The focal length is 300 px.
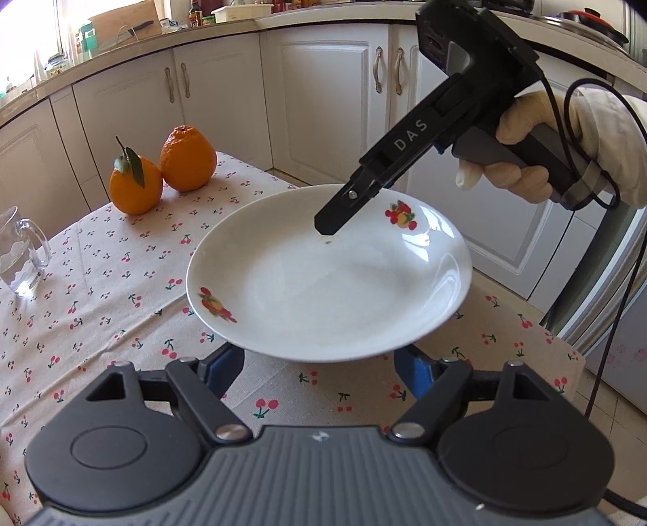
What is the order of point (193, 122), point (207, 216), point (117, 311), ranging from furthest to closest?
point (193, 122) → point (207, 216) → point (117, 311)

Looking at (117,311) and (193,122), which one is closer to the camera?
(117,311)

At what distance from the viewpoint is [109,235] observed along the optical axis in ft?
1.07

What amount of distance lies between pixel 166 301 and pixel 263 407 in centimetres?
13.6

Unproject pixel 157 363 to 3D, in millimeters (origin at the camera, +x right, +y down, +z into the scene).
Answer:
(-125, 70, 199)

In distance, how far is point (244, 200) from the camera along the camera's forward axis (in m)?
0.36

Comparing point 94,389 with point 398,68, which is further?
point 398,68

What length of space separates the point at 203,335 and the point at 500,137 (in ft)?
0.84

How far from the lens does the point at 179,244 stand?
0.997 ft

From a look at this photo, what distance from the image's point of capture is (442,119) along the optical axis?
0.13 metres

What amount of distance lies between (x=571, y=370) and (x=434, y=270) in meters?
0.16

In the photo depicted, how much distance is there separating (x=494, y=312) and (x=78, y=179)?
1190mm

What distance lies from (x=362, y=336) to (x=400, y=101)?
0.81 metres

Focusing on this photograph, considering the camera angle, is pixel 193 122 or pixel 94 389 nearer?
pixel 94 389

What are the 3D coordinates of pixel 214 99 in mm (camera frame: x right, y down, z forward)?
(-418, -676, 996)

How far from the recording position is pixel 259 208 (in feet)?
0.73

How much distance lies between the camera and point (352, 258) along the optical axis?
202mm

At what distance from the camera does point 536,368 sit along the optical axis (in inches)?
7.06

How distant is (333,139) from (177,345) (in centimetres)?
97.3

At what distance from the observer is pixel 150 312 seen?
0.772 ft

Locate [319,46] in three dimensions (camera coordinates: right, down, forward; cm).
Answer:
(-0.4, -74.4, 79.7)

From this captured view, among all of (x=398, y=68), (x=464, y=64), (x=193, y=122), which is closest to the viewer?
(x=464, y=64)

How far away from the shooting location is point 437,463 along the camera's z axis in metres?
0.05
